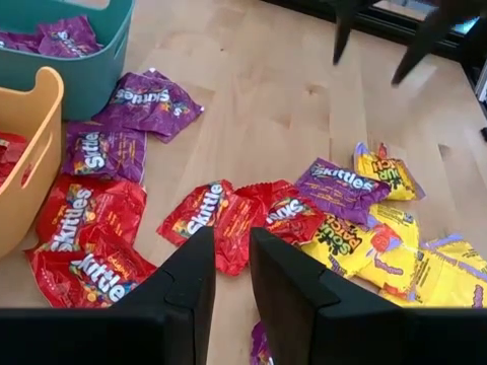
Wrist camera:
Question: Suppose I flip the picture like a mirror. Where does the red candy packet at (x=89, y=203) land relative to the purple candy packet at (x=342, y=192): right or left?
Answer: Right

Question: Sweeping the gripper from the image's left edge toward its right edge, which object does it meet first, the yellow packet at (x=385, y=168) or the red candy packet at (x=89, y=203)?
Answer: The red candy packet

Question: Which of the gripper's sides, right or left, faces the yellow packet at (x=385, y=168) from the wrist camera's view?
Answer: Right

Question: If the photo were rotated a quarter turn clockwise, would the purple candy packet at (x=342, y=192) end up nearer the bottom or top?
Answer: Bottom

